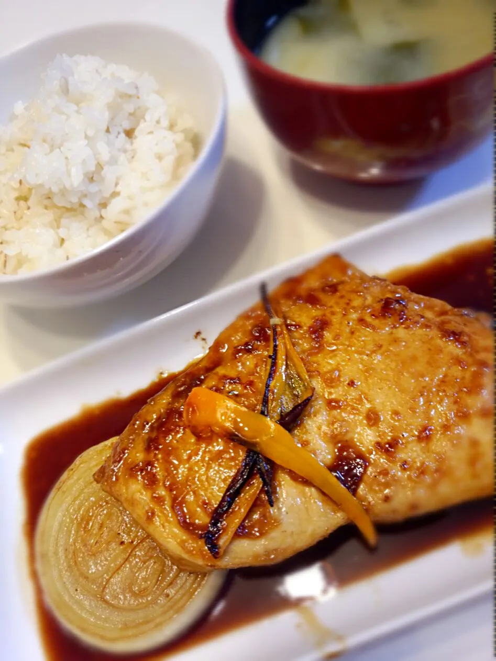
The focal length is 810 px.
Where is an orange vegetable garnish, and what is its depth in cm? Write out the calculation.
Pixel: (271, 447)
Edges: (190, 393), (375, 533)
Span in the image = sqrt((375 - 190)^2 + (533 - 393)^2) = 232 px
Physical span: about 7.1 cm
Distance = focal length * physical span / span in the image = 810 * 7.1 / 232 = 24.8 cm
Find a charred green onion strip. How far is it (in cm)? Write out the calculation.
Pixel: (269, 412)
Edges: (218, 557), (281, 316)
Span in the image = sqrt((281 - 218)^2 + (557 - 316)^2) = 249 px
Physical span: about 7.7 cm
Distance = focal length * physical span / span in the image = 810 * 7.7 / 249 = 25.0 cm
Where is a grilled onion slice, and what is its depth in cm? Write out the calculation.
Pixel: (110, 568)
Edges: (51, 492), (168, 641)
Span in the image = sqrt((168 - 51)^2 + (641 - 492)^2) = 189 px
Physical span: about 6.3 cm
Distance = focal length * physical span / span in the image = 810 * 6.3 / 189 = 27.0 cm
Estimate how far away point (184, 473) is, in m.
0.251
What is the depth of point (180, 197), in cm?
28.2
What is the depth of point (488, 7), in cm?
27.9
